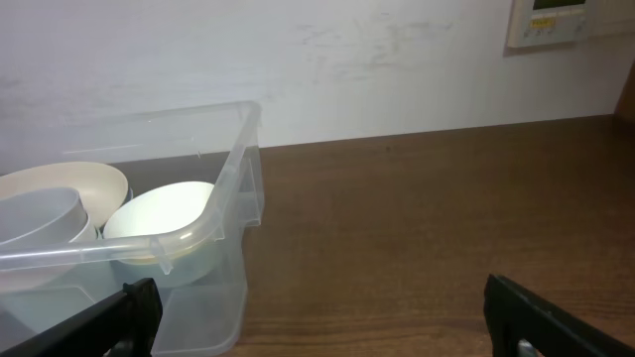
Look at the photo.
tcp to the small bowl seen at (159, 214) along the approach axis, how far
Report lengths in centimeters.
=> 23.3 centimetres.
How far is the small bowl seen at (159, 214) displaced sideways from the gripper fingers? Report lengths in centimeters.
=> Left 17.4 centimetres.
